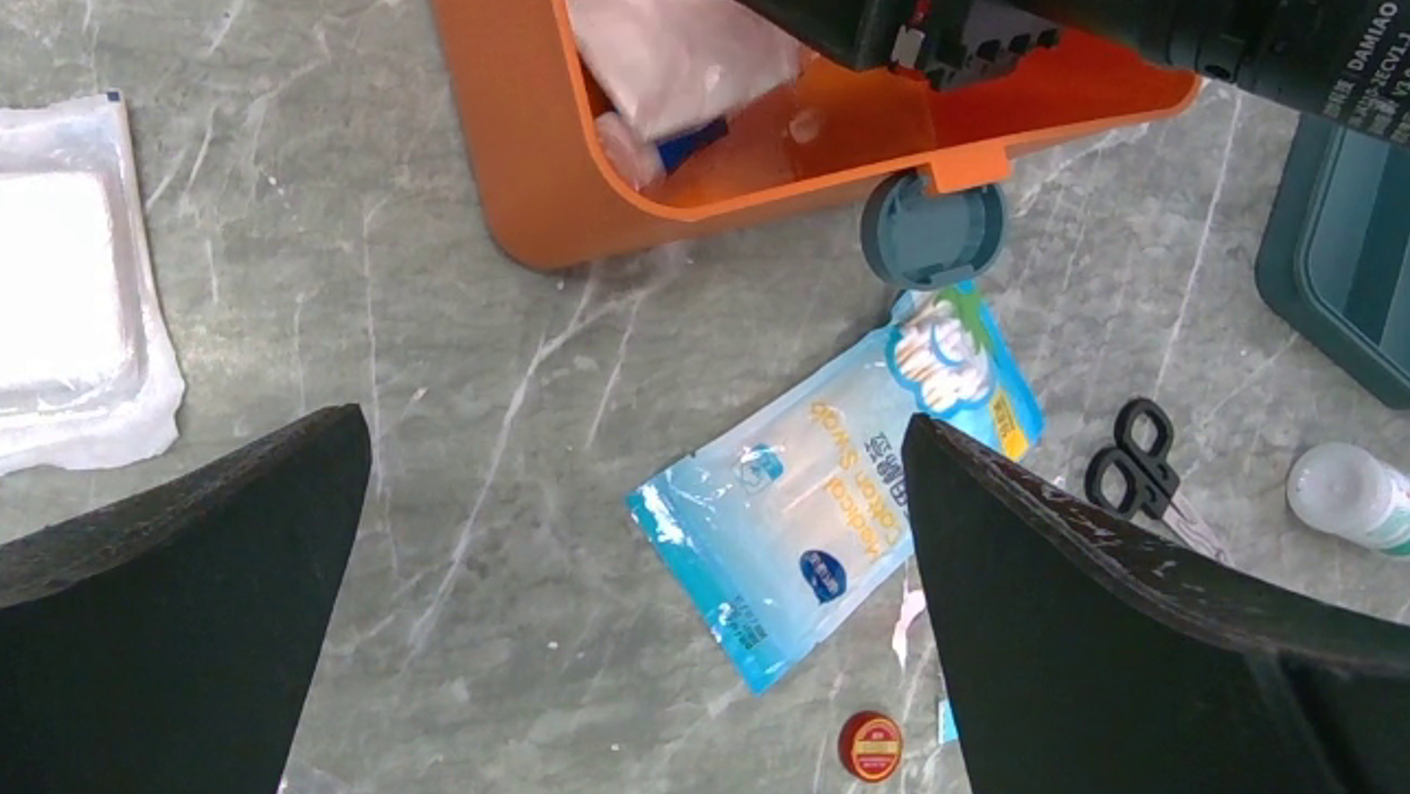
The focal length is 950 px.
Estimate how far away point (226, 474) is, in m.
0.110
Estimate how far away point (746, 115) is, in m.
0.375
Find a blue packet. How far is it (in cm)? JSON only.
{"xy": [772, 512], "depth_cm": 35.7}
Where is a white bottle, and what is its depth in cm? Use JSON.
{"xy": [1360, 501], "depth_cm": 45.6}
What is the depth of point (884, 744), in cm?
37.2
